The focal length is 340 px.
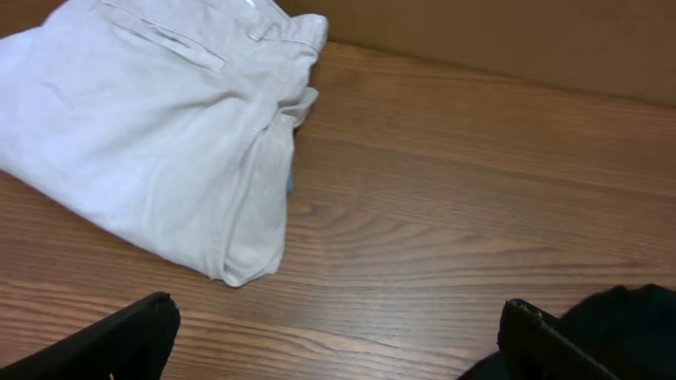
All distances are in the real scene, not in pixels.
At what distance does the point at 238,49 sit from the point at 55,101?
164mm

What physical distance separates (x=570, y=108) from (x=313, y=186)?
1.265 ft

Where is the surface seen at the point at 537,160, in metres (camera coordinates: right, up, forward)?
(0.248, 0.037, 0.427)

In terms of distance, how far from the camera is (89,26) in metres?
0.313

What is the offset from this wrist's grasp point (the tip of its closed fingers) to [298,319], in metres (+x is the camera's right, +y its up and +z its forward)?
(-0.036, -0.083, 0.215)

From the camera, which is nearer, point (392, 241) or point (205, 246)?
point (205, 246)

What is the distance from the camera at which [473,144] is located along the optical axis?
1.403ft

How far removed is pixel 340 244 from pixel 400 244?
63 mm

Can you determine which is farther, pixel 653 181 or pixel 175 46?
pixel 653 181

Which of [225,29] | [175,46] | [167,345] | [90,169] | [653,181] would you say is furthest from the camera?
[653,181]

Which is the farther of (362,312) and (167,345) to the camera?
(362,312)

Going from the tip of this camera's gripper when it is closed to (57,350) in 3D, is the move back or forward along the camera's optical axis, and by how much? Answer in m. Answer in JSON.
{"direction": "back", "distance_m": 0.034}

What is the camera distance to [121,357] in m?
0.073

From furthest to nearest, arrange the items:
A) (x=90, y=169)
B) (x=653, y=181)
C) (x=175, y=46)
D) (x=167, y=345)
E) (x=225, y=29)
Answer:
(x=653, y=181) > (x=225, y=29) > (x=175, y=46) > (x=90, y=169) > (x=167, y=345)

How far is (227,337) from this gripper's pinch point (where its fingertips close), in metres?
0.242

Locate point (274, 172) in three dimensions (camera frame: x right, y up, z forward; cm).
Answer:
(-5.9, 1.7, 31.2)

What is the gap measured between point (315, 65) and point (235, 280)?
0.985 ft

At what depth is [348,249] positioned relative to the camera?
34.6 cm

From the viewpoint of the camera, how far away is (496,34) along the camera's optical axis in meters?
0.431

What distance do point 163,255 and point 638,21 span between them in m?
0.559

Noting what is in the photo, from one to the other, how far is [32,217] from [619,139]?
2.276 ft

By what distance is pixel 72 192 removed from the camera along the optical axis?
0.285 m

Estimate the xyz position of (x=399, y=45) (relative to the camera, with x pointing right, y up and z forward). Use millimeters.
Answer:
(84, 201, 474)

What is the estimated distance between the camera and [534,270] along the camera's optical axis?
1.177ft

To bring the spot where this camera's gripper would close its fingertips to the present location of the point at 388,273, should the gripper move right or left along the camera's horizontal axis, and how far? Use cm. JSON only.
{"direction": "right", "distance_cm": 4.9}

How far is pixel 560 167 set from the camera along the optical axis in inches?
16.80

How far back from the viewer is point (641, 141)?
463mm
